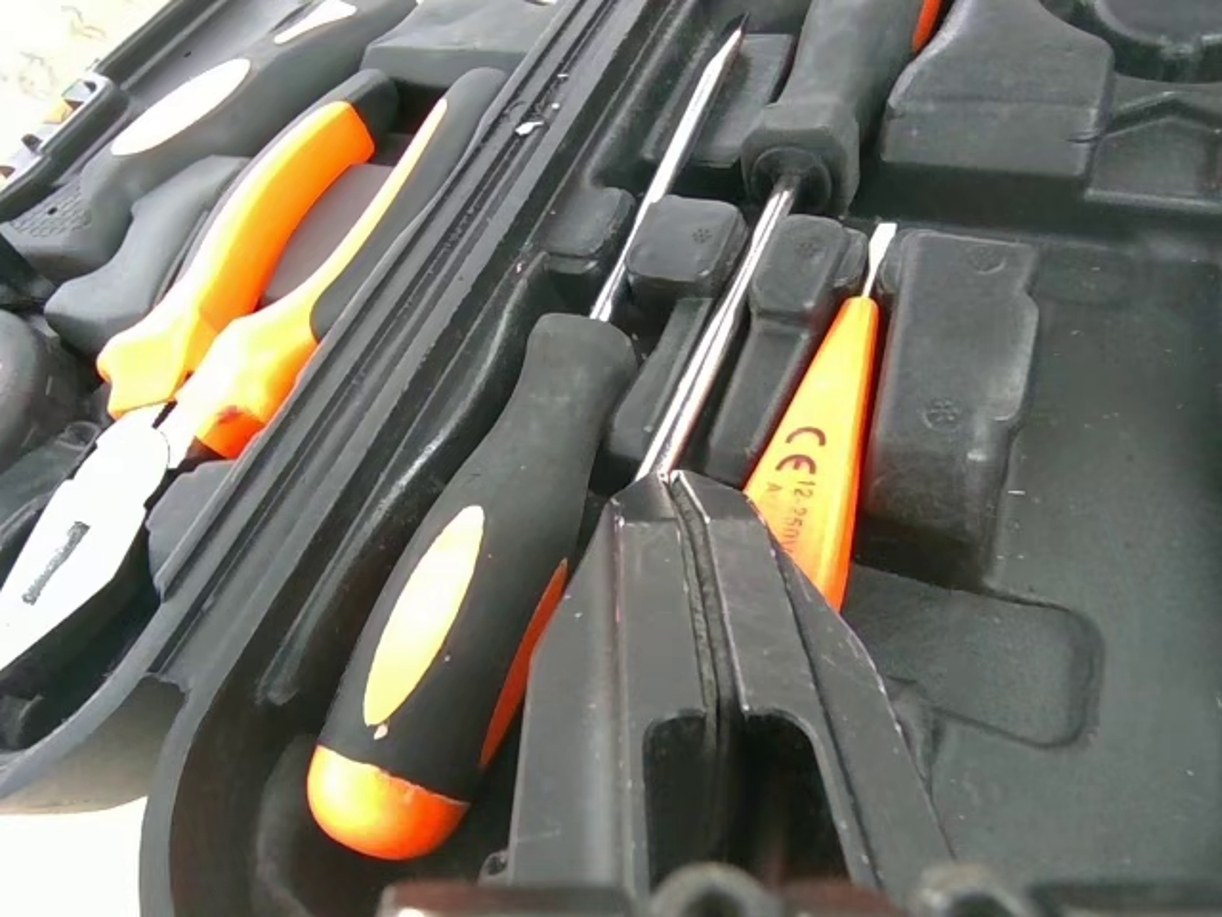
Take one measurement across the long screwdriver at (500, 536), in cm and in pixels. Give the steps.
Real size: about 9.5 cm
Edge pixels: (357, 850), (621, 273)
Size in the image = sqrt((621 - 357)^2 + (850 - 273)^2) = 635 px
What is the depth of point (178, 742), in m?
0.093
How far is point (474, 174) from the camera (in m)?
0.139
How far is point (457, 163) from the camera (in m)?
0.144
